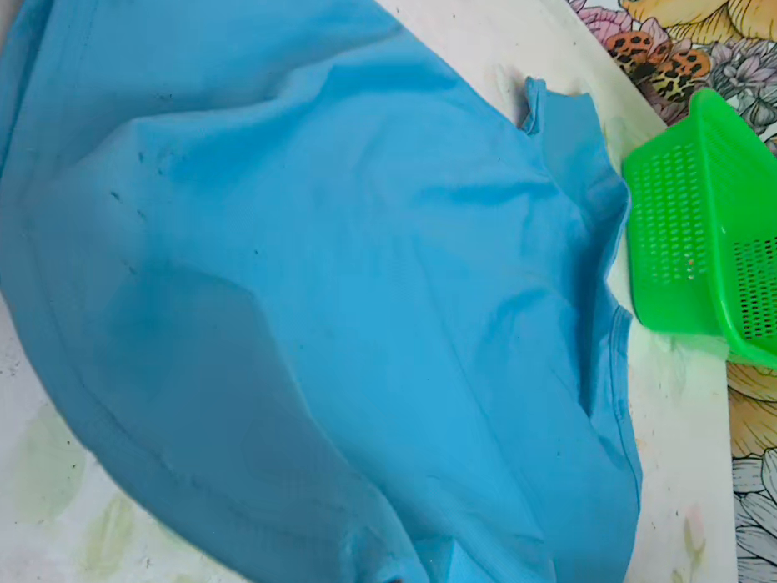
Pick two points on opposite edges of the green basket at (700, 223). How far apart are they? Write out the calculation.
Real size ≈ 24.9 cm
Edge pixels: (696, 93), (734, 359)
Size in the image = √((734 - 696)² + (359 - 93)²) = 269 px
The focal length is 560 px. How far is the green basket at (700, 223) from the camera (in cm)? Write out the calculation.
Distance from the camera = focal length × real size / size in the image = 560 × 24.9 / 269 = 51.8 cm
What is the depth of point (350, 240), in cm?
34.2
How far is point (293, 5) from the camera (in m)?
0.34
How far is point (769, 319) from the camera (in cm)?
77.4
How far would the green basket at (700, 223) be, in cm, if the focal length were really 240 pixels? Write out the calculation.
Distance from the camera = focal length × real size / size in the image = 240 × 24.9 / 269 = 22.2 cm
